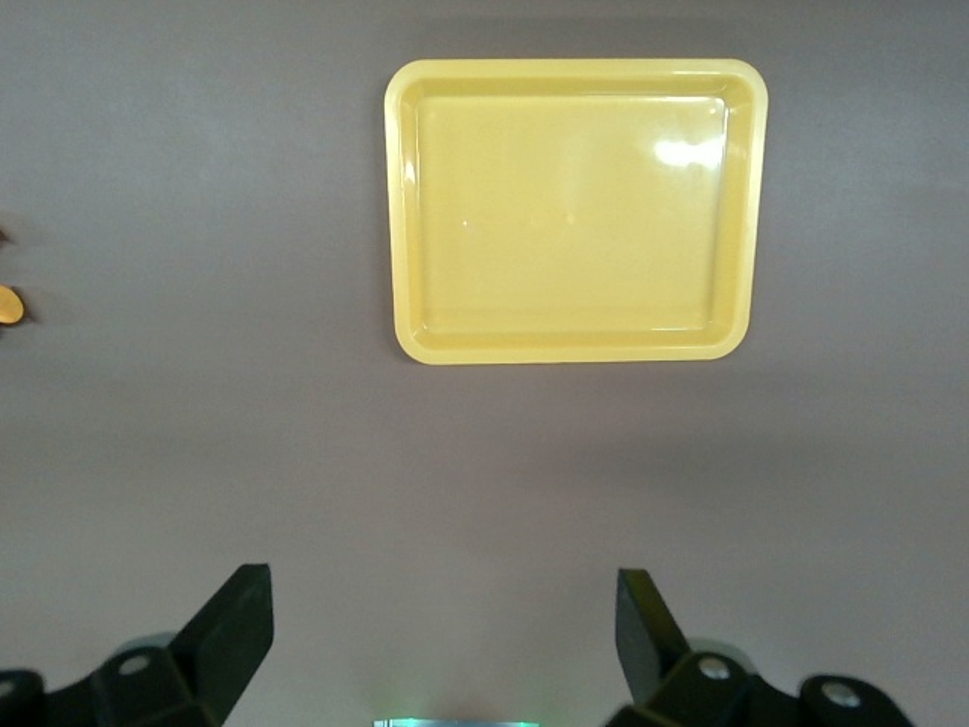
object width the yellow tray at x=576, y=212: 33.2 cm
